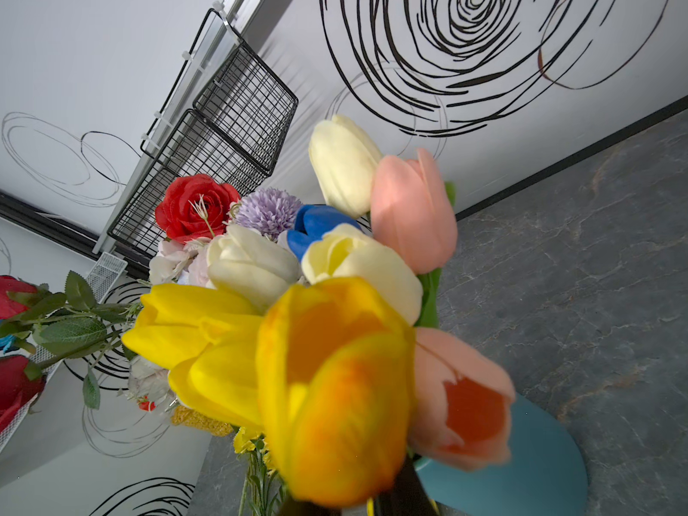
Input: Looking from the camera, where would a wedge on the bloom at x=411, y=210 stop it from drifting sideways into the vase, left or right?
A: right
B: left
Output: A
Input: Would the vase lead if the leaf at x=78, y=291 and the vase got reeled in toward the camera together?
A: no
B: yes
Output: B
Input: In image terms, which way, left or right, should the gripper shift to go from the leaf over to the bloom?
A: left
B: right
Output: B
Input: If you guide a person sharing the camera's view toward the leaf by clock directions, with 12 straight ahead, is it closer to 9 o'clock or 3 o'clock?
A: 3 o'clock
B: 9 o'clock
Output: B
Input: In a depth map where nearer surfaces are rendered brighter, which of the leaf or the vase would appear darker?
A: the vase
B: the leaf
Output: B
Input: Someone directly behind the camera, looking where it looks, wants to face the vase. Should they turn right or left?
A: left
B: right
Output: B
